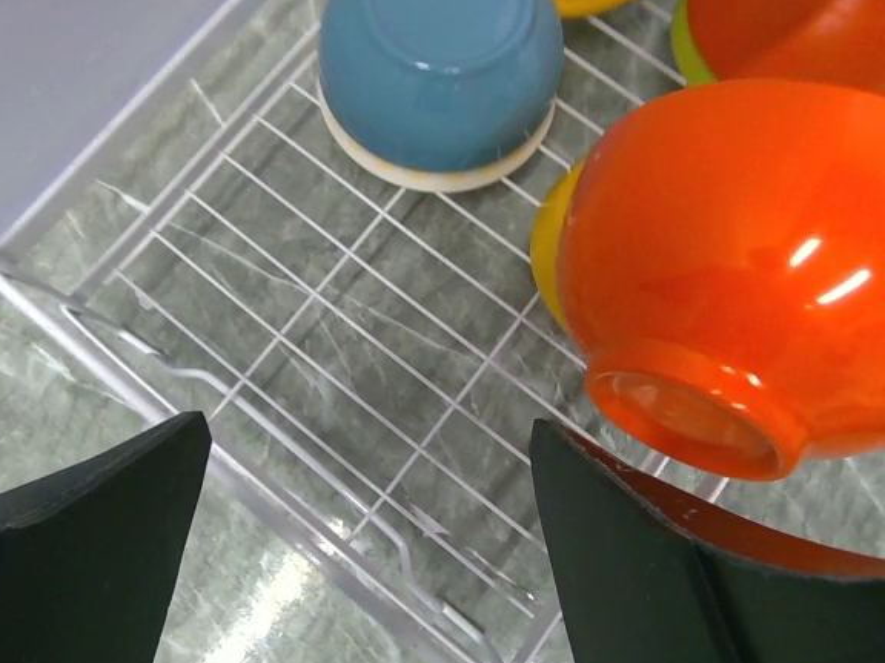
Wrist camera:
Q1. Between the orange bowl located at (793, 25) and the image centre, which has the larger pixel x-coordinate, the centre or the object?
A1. the object

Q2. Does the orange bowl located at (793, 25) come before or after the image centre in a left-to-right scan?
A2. after

